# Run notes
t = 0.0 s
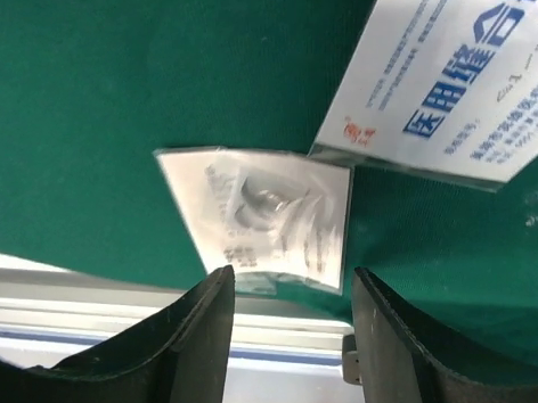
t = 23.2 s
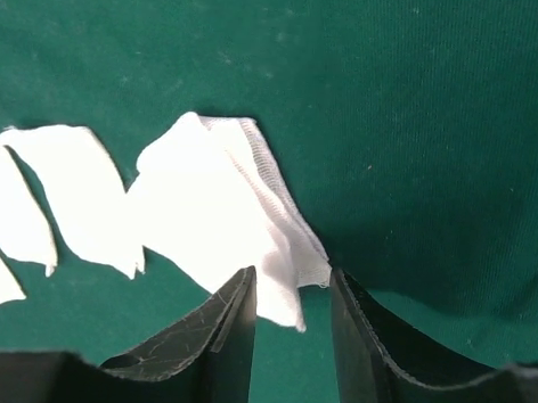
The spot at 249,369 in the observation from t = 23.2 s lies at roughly 0.124 meters from the camera.
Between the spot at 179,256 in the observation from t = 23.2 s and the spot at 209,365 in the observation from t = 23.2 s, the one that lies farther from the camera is the spot at 179,256 in the observation from t = 23.2 s.
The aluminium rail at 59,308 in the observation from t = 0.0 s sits 0.250 meters from the camera.
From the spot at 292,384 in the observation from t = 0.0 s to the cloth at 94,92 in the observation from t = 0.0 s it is 0.273 meters.
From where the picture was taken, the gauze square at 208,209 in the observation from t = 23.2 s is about 0.157 meters away.
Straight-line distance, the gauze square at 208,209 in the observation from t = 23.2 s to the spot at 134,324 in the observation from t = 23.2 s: 0.105 meters.
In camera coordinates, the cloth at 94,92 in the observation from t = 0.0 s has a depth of 0.102 meters.
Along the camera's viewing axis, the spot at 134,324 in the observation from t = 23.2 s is 0.229 meters out.
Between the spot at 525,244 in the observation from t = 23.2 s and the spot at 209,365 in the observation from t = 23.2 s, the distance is 0.092 meters.
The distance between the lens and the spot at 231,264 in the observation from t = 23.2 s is 0.165 meters.
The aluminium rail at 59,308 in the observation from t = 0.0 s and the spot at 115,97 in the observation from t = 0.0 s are 0.188 meters apart.
